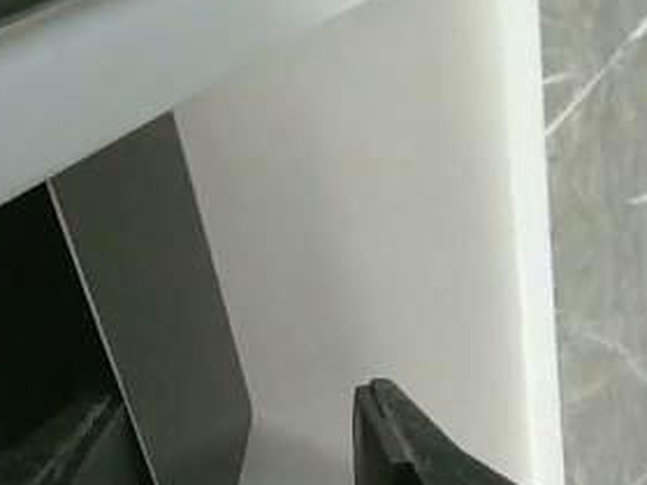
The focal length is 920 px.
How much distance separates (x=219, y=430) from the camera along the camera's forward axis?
0.175 m

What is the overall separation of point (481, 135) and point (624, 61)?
0.760 ft

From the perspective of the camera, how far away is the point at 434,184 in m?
0.129

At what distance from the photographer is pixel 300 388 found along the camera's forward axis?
7.04 inches

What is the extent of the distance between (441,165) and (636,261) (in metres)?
0.273

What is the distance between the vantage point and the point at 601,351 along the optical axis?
36.9 centimetres

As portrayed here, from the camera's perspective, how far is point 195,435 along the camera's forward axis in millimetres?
163

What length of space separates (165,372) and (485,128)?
0.070 metres

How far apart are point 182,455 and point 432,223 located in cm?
6.1

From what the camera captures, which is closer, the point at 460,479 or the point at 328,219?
the point at 460,479

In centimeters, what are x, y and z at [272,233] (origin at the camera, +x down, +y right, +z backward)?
(-0.2, -0.9, -16.0)

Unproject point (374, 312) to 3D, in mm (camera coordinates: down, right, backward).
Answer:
(12, 8, -152)

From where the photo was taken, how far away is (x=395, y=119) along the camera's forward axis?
12.8 cm

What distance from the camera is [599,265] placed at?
0.350 metres

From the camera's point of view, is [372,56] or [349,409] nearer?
[372,56]

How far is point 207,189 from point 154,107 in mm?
91

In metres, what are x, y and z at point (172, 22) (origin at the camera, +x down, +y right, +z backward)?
(-0.018, -0.012, -0.075)

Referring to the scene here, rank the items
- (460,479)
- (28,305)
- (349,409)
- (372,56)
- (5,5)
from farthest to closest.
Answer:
(349,409), (28,305), (372,56), (460,479), (5,5)

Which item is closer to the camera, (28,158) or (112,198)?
(28,158)

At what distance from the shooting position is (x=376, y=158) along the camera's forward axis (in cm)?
13.4

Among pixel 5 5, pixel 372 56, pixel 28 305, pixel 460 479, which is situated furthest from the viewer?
pixel 28 305

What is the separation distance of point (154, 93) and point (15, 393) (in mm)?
87

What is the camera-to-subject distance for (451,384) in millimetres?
148
